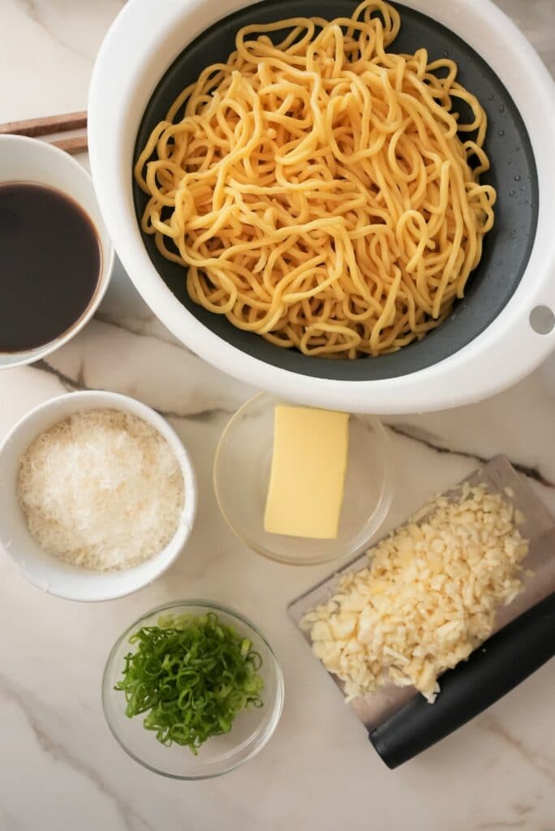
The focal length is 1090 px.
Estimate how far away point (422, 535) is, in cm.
57.0
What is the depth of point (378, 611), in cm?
55.6
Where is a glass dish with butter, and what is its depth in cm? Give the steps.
Position in the image: (303, 480)
Edges: (217, 454), (389, 505)
Apparent size = √((389 - 217)² + (505 - 454)²) = 179 px
True size ≈ 9.7 cm
Distance from the camera = focal length · true size / apparent size = 1090 · 9.7 / 179 = 59.1 cm
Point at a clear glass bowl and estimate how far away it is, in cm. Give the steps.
Position in the image: (215, 747)
Edges: (107, 721), (281, 691)
Apparent size = √((281 - 107)² + (721 - 691)²) = 177 px
True size ≈ 9.5 cm
Distance from the camera = focal length · true size / apparent size = 1090 · 9.5 / 177 = 58.5 cm
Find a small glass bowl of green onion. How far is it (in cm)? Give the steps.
Position in the image: (192, 690)
Edges: (102, 699), (281, 680)
Apparent size = √((281 - 102)² + (699 - 680)²) = 180 px
True size ≈ 9.4 cm
Distance from the camera = focal length · true size / apparent size = 1090 · 9.4 / 180 = 56.9 cm
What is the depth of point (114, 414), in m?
0.565
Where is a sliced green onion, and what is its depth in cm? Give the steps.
Position in the image: (190, 678)
Edges: (114, 688), (260, 665)
Apparent size = √((260 - 114)² + (688 - 665)²) = 148 px
True size ≈ 7.6 cm
Distance from the camera = focal length · true size / apparent size = 1090 · 7.6 / 148 = 56.0 cm
